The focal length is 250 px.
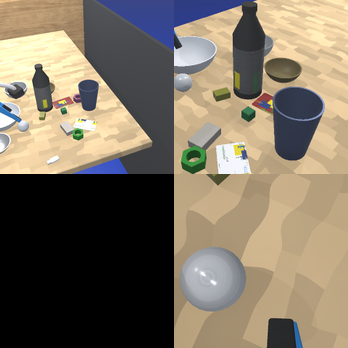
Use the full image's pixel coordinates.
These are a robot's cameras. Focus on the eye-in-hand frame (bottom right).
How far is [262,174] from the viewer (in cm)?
20.2

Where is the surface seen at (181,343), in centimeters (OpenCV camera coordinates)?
(-5.7, 5.9, 18.8)

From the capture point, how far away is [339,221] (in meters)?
0.198

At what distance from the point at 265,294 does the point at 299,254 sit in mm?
40

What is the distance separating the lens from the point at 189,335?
0.188 metres

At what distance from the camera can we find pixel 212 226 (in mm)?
197

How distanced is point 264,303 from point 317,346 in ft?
0.167

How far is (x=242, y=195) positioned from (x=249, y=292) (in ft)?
0.251

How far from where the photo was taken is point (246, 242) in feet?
0.642

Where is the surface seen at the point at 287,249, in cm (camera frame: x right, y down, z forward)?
(2.1, -0.9, 19.5)

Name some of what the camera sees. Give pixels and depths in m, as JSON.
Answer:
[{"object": "ball", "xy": [212, 279], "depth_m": 0.150}]

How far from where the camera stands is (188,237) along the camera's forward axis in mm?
196

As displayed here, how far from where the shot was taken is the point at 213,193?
0.200 metres

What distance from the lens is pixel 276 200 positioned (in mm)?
199
